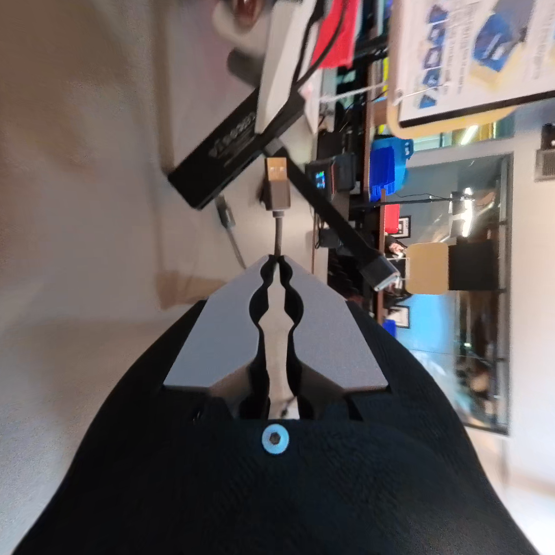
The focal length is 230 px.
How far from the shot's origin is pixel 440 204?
3.453 meters

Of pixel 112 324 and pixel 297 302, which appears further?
pixel 112 324

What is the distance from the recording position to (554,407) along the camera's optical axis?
9.285 ft

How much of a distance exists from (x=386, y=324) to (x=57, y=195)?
2.033 m

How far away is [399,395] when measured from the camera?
6.2 centimetres

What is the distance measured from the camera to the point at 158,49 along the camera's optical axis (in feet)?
0.528

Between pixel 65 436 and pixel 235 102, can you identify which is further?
pixel 235 102

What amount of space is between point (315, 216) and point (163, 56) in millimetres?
425

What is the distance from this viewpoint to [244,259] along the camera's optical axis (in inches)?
10.83

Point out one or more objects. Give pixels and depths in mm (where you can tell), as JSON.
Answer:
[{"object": "metal plug", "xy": [381, 274], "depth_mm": 129}, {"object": "poster", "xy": [468, 60], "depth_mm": 396}, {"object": "thin grey cable", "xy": [277, 237]}, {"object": "blue bin", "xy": [387, 168], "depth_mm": 1727}]

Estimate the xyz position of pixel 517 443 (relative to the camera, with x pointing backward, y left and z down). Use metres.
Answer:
(-2.952, -3.040, 2.102)

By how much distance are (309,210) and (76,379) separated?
46.4cm

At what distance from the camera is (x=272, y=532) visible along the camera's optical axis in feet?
0.126

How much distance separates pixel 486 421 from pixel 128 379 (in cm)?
460.7

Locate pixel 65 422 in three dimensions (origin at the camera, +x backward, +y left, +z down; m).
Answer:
(-0.119, 0.109, 0.074)

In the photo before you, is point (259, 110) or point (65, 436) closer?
point (65, 436)

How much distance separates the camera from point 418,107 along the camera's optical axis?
434 mm

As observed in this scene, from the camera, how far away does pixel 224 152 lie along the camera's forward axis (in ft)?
0.541
